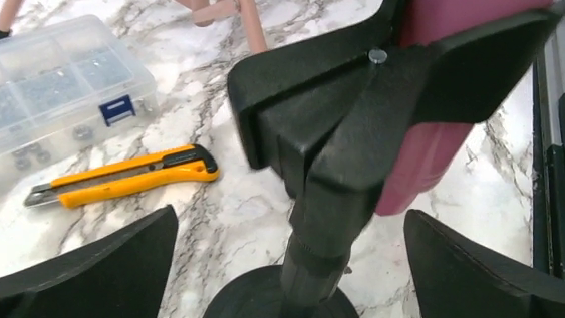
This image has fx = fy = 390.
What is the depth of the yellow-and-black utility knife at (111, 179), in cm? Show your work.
Actual span: about 14.3 cm
Edge pixels: (28, 196), (214, 160)
Apparent span = sqrt((214 - 28)^2 + (196 - 160)^2) = 189 px
Depth = focal length * actual span / apparent span = 390 * 14.3 / 189 = 29.5 cm
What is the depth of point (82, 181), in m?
0.310
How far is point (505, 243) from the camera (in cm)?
32.5
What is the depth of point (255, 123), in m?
0.080
